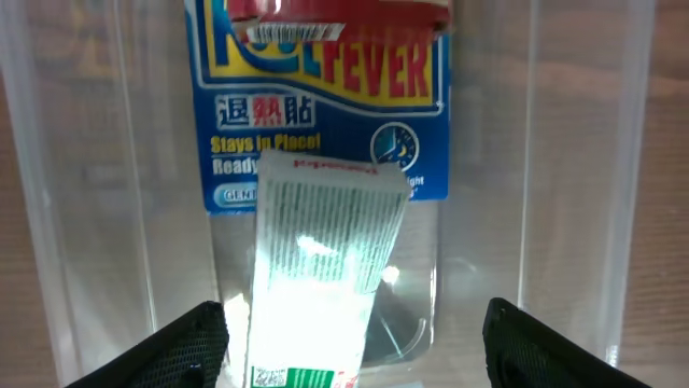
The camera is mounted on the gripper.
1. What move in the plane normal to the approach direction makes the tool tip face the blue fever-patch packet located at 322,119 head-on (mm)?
left by 9 / up by 39
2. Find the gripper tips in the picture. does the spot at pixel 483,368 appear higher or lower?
lower
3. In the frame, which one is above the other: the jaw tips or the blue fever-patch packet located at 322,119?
the blue fever-patch packet located at 322,119
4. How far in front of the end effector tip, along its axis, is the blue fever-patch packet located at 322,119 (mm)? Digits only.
64
